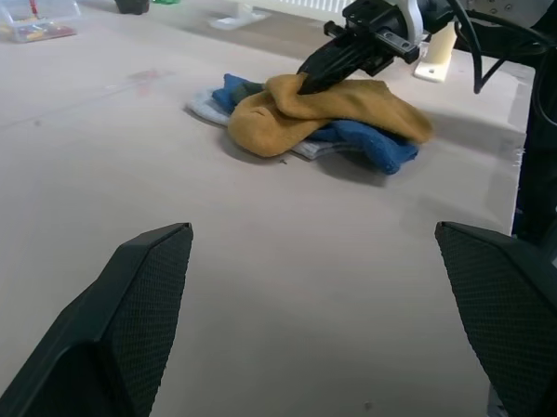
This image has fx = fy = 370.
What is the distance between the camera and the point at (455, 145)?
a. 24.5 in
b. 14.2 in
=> b
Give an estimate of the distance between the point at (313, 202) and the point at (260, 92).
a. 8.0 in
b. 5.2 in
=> b
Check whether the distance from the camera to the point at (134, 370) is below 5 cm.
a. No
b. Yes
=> a
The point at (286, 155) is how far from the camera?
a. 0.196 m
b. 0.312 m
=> b
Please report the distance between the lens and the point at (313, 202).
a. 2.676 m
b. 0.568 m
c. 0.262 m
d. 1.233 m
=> c
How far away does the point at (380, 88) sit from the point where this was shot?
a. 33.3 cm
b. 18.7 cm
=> a
